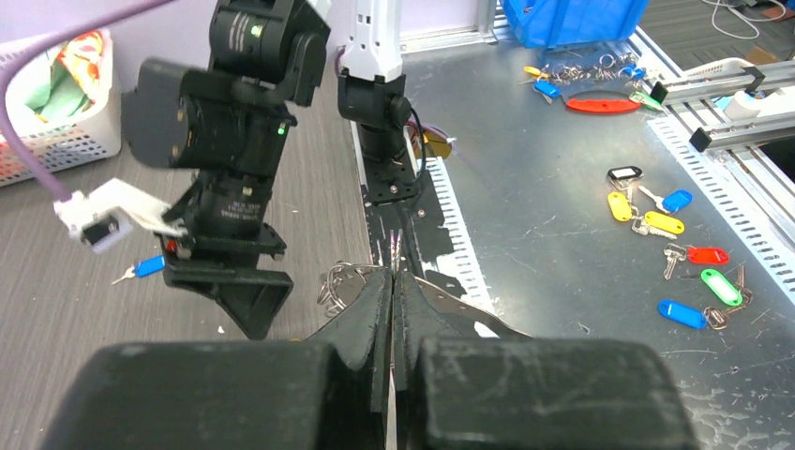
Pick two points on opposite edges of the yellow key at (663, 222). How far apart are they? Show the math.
True span ~ 5.0 cm
Edge pixels: (645, 216), (683, 229)
Span in pixels = sqrt((683 - 645)**2 + (229 - 216)**2) = 40 px
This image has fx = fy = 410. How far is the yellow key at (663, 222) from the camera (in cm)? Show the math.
Depth = focal length * true span / span in pixels = 410 * 5.0 / 40 = 51.2 cm
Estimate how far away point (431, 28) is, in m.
0.799
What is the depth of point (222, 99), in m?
0.271
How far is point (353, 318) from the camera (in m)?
0.095
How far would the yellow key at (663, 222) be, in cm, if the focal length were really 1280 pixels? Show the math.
Depth = focal length * true span / span in pixels = 1280 * 5.0 / 40 = 160.0 cm
